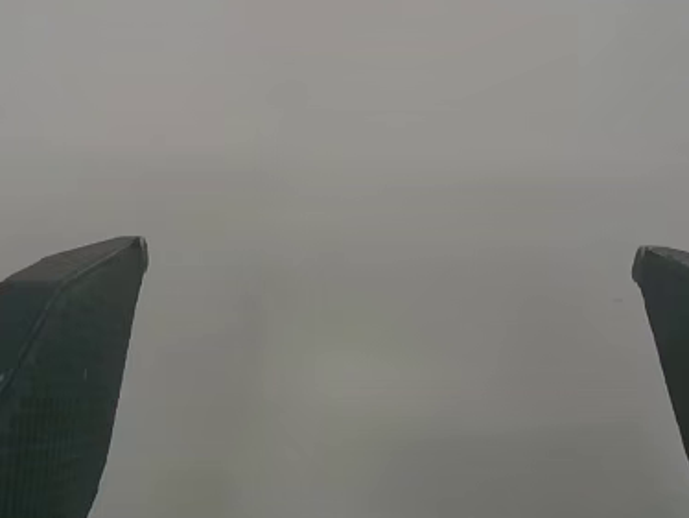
The scene depth at the spot at (x=636, y=264) is 10.2 centimetres.
The real-world distance between the spot at (x=133, y=273) and the spot at (x=109, y=257) is approximately 0.9 centimetres.
Of the spot at (x=133, y=273) and the spot at (x=35, y=284), the camera is closer to the spot at (x=35, y=284).
